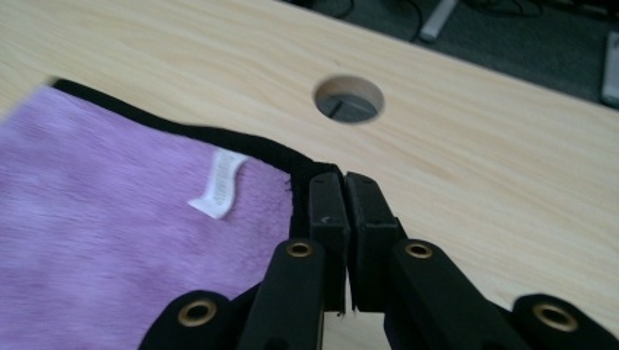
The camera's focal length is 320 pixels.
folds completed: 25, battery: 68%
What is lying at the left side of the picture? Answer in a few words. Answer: A fuzzy cloth
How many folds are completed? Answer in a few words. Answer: 25 folds
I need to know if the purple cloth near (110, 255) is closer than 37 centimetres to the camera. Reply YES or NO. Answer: YES
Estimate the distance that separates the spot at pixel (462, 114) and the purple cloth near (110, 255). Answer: around 22.7 centimetres
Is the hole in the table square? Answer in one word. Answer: Round
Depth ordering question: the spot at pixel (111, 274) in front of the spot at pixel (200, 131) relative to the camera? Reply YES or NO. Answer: YES
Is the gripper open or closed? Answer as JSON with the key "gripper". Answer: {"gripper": "closed"}
